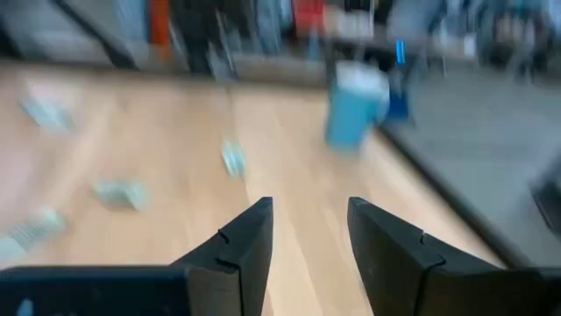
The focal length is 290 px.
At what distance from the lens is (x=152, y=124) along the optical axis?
0.44 meters

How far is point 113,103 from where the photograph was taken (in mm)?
472

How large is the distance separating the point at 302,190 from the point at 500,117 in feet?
11.08

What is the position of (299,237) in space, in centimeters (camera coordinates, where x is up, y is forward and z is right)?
(-8.7, 31.6, 1.9)

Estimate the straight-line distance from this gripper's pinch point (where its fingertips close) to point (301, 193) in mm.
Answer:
268

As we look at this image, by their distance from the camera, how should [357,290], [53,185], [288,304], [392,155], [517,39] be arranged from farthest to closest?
[517,39], [392,155], [53,185], [357,290], [288,304]

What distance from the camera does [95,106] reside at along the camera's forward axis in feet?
1.49

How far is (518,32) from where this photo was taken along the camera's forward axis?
2.76 meters

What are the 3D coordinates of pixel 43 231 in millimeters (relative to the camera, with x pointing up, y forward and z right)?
(-68, 264, -224)

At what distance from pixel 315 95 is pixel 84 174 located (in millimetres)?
490

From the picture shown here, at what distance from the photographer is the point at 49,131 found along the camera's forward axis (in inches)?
15.07

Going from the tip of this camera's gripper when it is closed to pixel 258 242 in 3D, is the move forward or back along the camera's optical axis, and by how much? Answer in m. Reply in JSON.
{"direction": "back", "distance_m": 0.035}

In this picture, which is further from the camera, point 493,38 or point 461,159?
point 493,38

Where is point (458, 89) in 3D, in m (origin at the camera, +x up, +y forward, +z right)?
(0.787, 3.202, 2.005)

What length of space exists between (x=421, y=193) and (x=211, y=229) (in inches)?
12.30

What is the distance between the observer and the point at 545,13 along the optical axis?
2.65 m

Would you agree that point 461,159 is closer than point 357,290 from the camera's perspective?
No

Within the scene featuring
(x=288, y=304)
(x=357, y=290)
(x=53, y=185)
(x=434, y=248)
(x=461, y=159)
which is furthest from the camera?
(x=461, y=159)

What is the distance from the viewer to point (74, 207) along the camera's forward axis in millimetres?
292

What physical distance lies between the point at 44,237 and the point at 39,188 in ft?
0.24

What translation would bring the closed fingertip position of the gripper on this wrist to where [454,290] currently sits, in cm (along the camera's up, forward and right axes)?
(-0.5, -5.9, 2.0)

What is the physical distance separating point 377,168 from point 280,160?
0.532 ft

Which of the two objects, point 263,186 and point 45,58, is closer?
point 263,186

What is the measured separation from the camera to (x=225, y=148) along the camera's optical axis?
0.43 meters

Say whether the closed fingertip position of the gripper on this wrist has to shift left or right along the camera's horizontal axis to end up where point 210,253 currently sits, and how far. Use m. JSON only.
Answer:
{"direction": "left", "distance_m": 0.026}

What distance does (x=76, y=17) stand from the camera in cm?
50.9

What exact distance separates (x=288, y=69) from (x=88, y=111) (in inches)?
18.21
